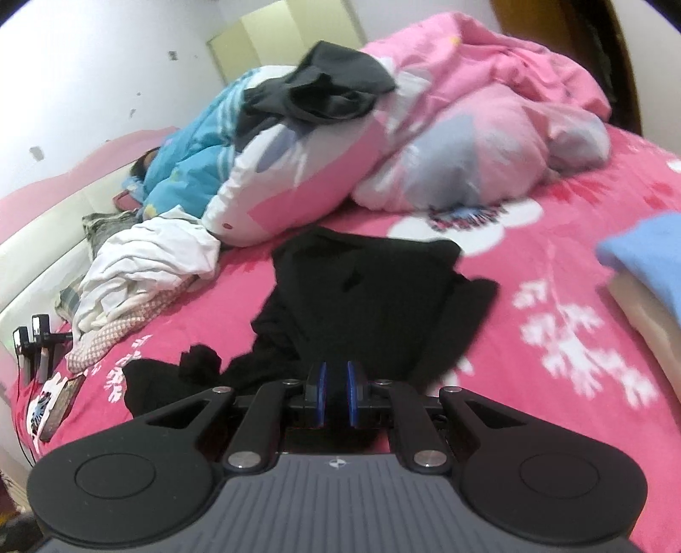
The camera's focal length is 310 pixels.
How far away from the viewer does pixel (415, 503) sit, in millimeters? Depth: 45 millimeters.
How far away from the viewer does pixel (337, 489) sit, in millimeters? Depth: 49 millimeters.
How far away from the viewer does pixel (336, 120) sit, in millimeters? Depth: 448 millimeters.
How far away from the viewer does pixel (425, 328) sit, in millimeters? Depth: 240 millimeters.
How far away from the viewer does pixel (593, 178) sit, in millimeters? Depth: 387 millimeters.
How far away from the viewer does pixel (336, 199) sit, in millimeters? Depth: 555 millimeters.
